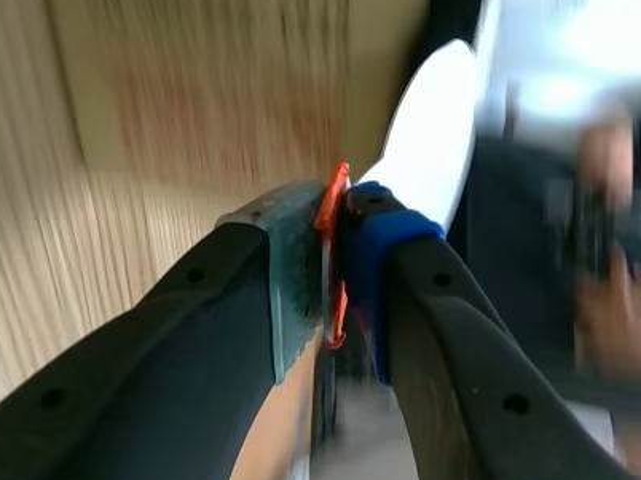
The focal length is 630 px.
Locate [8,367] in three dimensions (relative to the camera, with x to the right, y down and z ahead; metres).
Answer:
(-0.097, 0.039, 0.211)

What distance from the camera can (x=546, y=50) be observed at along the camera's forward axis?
260.0 centimetres

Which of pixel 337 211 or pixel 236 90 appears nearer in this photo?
pixel 337 211

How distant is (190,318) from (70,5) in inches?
5.31

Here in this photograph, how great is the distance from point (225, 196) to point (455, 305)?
0.134m

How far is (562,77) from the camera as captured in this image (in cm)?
260.3

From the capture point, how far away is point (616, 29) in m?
2.461

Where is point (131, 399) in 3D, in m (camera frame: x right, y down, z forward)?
(-0.019, 0.016, 0.067)

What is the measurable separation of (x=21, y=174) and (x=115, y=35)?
5.0 centimetres

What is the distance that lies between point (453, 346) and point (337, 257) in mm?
49

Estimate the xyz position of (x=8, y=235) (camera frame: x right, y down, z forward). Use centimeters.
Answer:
(-9.0, -0.2, 19.3)

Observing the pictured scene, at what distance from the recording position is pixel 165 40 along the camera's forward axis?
174 millimetres

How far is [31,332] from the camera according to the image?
0.710ft

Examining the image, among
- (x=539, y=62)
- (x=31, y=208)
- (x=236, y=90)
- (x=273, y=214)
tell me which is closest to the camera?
(x=273, y=214)

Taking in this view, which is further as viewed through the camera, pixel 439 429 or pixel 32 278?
pixel 32 278

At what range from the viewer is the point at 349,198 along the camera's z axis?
11.6cm

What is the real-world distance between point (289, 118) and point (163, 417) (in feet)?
0.381

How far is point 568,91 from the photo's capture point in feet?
8.541

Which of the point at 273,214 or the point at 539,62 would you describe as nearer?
the point at 273,214

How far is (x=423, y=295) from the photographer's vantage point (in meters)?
0.082

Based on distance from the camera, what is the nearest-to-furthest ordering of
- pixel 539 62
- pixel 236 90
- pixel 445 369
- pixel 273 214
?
pixel 445 369, pixel 273 214, pixel 236 90, pixel 539 62

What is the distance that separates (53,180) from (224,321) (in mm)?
144

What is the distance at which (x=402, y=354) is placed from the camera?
9.2 centimetres
